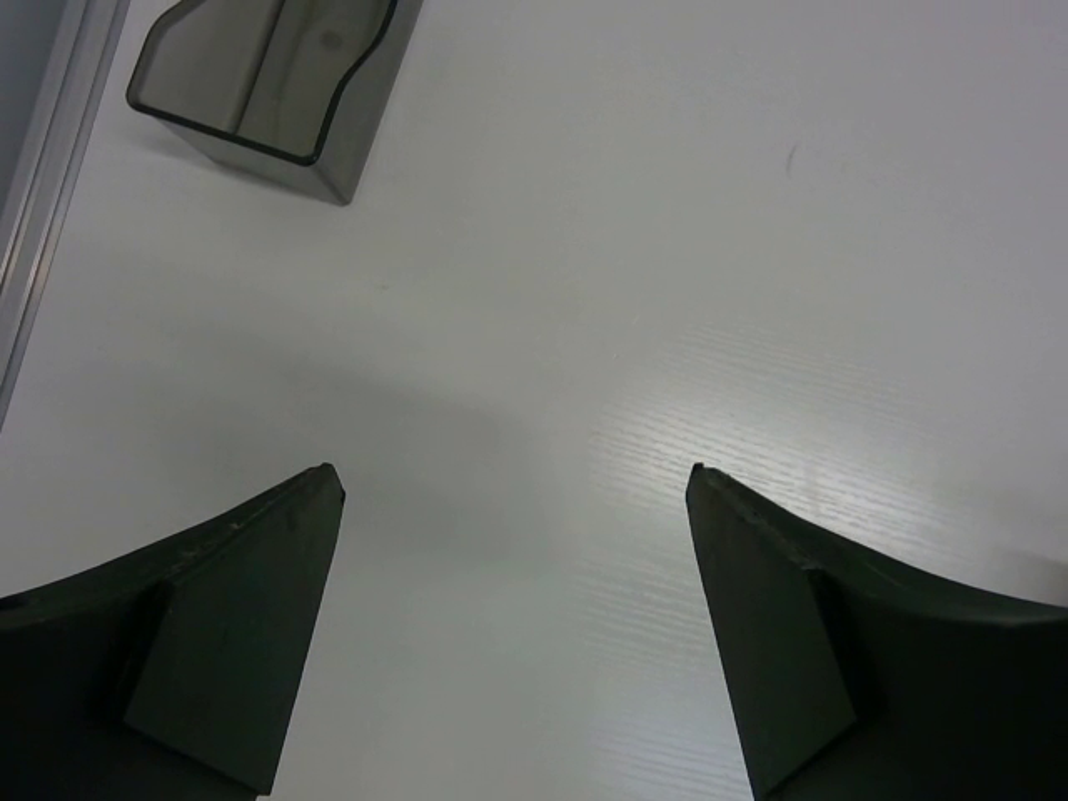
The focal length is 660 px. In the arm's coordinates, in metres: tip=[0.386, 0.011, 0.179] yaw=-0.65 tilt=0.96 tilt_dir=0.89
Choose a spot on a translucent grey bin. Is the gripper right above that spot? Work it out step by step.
Translucent grey bin: pixel (276, 87)
Where the gripper would land: (510, 472)
Offset right in the image ~ -0.115 m
Offset up in the image ~ 0.189 m
Image right, in the arm's axes = (cos(yaw), sin(yaw)) = (cos(-0.65), sin(-0.65)) = (0.796, -0.605)
Image up, in the arm's axes = (-sin(yaw), cos(yaw)) = (0.605, 0.796)
Move = offset right * image right + offset up * image up = -0.115 * (0.796, -0.605) + 0.189 * (0.605, 0.796) = (0.023, 0.220) m
Goal = tip + move = (0.386, 0.011) + (0.023, 0.220) = (0.409, 0.231) m
Distance to move = sqrt(0.023**2 + 0.220**2) = 0.221 m
Lined up (within 0.02 m)? 0.221 >= 0.02, so no
